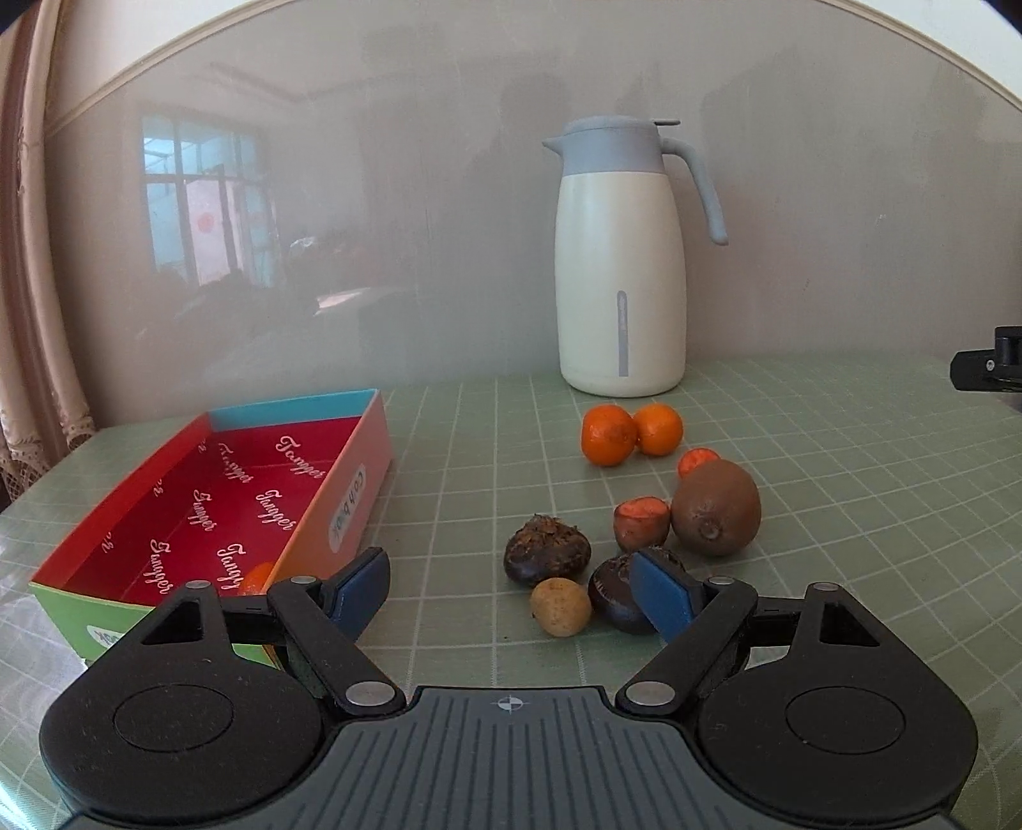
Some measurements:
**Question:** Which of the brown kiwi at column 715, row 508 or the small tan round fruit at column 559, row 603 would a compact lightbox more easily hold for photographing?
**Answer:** the small tan round fruit

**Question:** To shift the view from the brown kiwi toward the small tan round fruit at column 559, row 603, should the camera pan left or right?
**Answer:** left

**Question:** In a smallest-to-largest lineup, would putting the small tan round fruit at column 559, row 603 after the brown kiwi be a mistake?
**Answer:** yes

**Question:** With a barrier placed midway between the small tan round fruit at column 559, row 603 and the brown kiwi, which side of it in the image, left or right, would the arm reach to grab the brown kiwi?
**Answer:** right

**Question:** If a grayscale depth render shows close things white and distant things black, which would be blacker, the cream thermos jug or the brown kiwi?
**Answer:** the cream thermos jug

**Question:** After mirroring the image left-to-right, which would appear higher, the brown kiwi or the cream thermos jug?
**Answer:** the cream thermos jug

